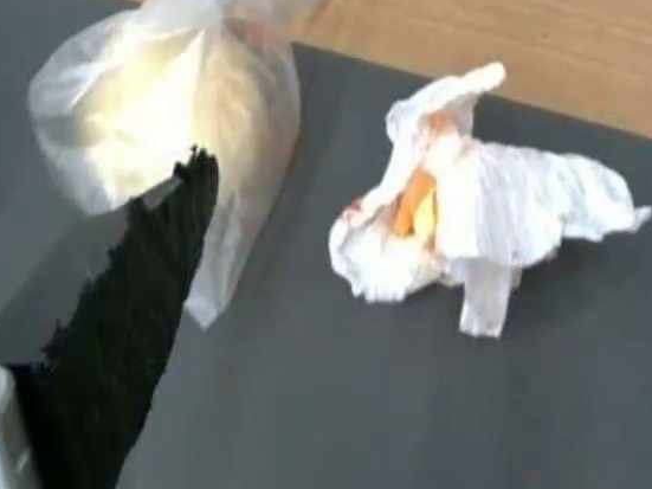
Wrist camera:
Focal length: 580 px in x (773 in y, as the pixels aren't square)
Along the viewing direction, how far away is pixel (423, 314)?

21.8 centimetres

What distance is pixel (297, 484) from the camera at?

19.6 centimetres

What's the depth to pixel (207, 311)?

21.9 centimetres

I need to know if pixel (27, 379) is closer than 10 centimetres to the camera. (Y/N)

Y

